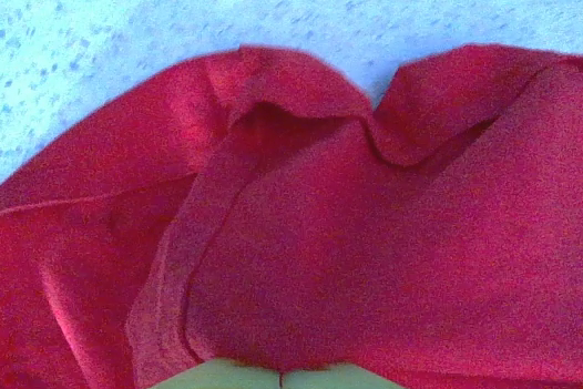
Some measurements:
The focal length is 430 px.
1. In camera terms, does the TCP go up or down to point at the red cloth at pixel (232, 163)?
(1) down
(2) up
2
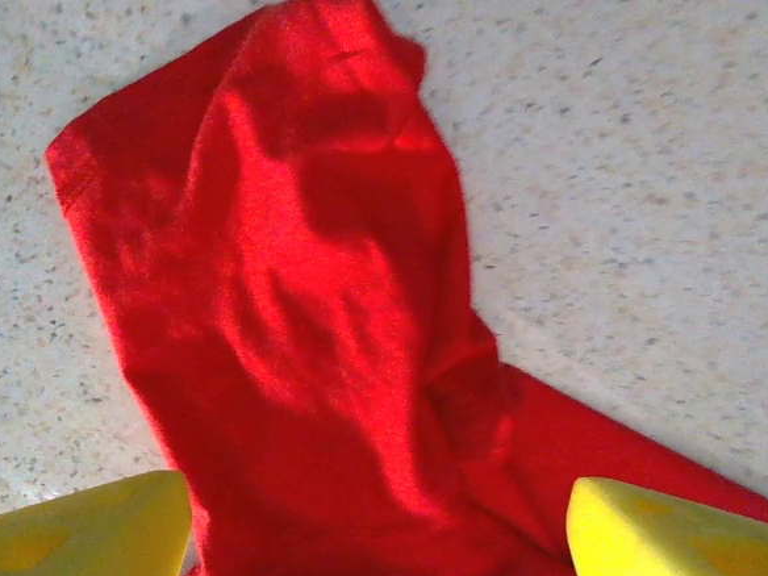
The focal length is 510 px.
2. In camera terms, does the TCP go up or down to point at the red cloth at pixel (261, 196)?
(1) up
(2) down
1
